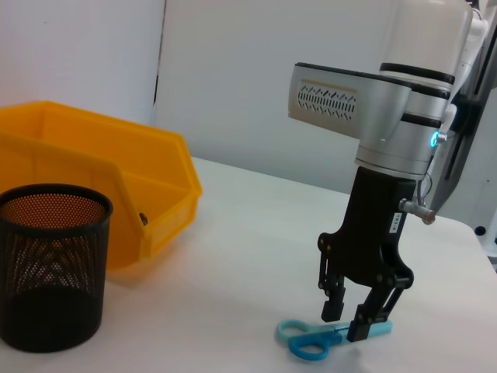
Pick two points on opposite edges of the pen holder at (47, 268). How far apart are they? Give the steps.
Actual size ≈ 13.0 cm
Edges: (56, 183), (56, 351)
Apparent size = 351 − 183 = 168 px
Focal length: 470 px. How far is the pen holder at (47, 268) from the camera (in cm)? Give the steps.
Depth = focal length × actual size / apparent size = 470 × 13.0 / 168 = 36.4 cm
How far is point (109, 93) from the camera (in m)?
0.724
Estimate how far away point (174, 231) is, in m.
0.501
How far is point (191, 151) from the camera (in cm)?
90.8
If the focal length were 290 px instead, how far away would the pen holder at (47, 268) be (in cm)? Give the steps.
Depth = focal length × actual size / apparent size = 290 × 13.0 / 168 = 22.4 cm
